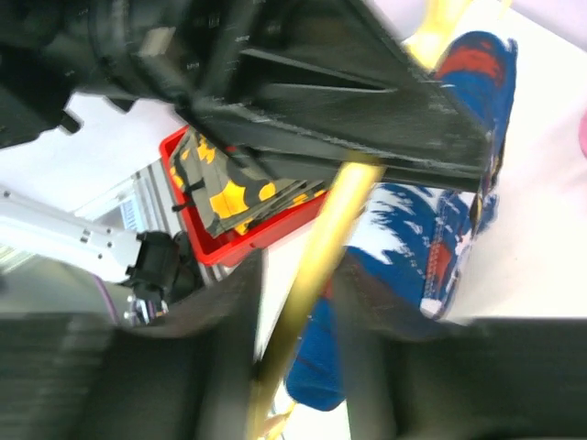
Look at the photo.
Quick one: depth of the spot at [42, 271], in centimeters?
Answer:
77.6 cm.
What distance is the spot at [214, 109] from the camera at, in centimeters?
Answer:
12.3 cm.
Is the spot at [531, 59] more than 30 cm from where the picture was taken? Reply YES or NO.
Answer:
YES.
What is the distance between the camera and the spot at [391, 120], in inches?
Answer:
4.4 in.
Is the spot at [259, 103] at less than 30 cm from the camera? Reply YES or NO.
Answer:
YES.
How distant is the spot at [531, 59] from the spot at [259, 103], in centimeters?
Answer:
74.4 cm.
